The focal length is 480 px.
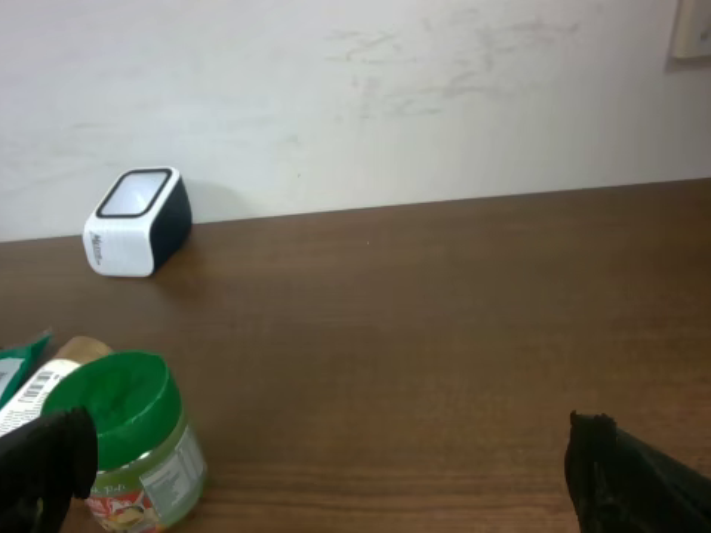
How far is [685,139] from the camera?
0.586 meters

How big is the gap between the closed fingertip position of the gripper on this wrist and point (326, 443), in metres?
0.226

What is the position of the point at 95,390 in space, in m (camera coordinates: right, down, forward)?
(-0.137, 0.065, 0.242)

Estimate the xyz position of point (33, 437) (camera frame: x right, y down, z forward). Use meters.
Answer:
(-0.054, 0.029, 0.077)

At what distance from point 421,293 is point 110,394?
0.930 ft

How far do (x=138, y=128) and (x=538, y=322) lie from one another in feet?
1.650

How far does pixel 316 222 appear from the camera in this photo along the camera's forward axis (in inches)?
23.92

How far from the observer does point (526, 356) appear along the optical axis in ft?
1.194

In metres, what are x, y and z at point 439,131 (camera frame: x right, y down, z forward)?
(0.098, -0.161, 0.581)

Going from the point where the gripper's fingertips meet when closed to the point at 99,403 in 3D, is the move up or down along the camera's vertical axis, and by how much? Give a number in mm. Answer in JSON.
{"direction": "down", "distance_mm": 35}

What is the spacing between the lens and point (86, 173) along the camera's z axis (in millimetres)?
606

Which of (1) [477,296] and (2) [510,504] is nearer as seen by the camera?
(2) [510,504]

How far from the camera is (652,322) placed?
38.8 cm

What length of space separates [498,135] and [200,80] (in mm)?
357

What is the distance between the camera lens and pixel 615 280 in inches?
17.31

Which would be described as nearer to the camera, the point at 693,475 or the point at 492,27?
the point at 693,475

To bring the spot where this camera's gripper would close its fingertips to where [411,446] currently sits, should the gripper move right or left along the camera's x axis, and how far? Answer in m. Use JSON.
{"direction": "right", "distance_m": 0.042}

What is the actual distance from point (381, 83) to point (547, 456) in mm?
424

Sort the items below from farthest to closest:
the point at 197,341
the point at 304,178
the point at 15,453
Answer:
the point at 304,178, the point at 197,341, the point at 15,453

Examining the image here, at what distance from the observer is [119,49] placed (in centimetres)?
53.1

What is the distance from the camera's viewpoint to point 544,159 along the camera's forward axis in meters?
0.598

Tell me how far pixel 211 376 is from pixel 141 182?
296 millimetres

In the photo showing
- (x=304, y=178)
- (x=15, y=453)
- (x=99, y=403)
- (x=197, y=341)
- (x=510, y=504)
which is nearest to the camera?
(x=15, y=453)

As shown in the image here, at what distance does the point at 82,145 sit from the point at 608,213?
637mm

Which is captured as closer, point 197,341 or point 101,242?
point 197,341

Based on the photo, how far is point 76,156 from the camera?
594 mm

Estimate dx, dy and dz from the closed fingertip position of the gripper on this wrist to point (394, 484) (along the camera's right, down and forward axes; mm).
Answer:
(30, 91, 183)
